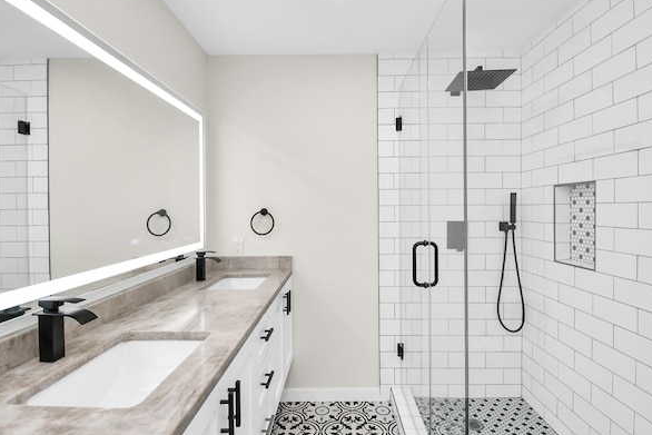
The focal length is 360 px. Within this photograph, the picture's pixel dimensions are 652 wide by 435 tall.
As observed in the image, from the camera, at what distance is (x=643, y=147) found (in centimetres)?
103

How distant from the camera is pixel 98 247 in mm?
1530

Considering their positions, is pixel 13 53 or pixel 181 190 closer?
pixel 13 53

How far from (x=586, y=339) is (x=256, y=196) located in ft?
7.11

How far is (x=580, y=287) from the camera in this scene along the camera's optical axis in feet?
4.04

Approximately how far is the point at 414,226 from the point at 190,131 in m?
1.63

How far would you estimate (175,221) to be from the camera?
2.26 metres

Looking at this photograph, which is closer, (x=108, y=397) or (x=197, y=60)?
(x=108, y=397)

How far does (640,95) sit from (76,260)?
1.97m

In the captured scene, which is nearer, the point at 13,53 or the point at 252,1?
the point at 13,53

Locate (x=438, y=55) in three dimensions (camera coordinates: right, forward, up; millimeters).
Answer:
(501, 1581, 720)

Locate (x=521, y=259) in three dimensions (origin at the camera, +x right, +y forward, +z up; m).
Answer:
(0.70, 1.29, -0.15)

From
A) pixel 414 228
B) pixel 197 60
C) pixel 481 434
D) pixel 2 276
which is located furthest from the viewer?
pixel 197 60

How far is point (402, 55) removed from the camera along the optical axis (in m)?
2.70

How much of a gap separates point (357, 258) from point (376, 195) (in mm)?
502

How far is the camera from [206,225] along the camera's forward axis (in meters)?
2.77

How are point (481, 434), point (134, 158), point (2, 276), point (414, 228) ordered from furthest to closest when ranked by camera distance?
point (414, 228), point (134, 158), point (481, 434), point (2, 276)

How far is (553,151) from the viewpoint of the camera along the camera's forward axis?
48.0 inches

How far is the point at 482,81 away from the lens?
49.5 inches

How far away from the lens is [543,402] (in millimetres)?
1356

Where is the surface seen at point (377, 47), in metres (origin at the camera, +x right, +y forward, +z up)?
(0.38, 2.61, 1.24)

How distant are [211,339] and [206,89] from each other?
82.4 inches

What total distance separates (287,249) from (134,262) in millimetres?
1152
